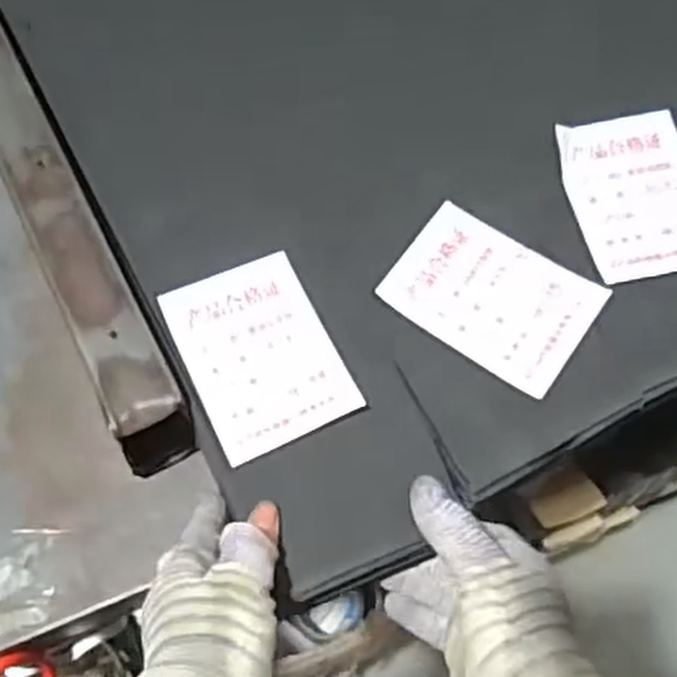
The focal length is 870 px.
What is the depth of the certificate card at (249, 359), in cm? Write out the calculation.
Edge pixels: (219, 272), (298, 441)
Physical span ≈ 10.0 cm
Apparent span = √((298 - 219)² + (441 - 272)²) = 187 px
Depth = focal length · physical span / apparent span = 870 · 10.0 / 187 = 46.5 cm
